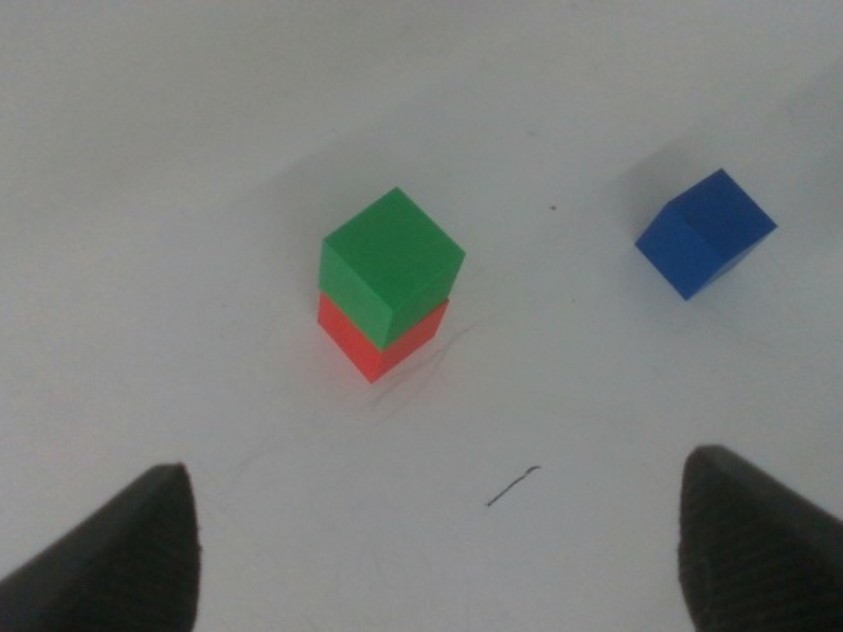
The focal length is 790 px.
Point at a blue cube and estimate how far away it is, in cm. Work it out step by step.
Position in the image: (708, 227)
Endpoints: (660, 272), (745, 194)
Size in the image = √((745 − 660)² + (272 − 194)²) = 115 px
Physical size ≈ 7.0 cm
Depth = focal length × physical size / size in the image = 790 × 7.0 / 115 = 48.1 cm
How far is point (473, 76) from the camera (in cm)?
60.8
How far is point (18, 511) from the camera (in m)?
0.404
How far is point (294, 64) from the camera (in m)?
0.589
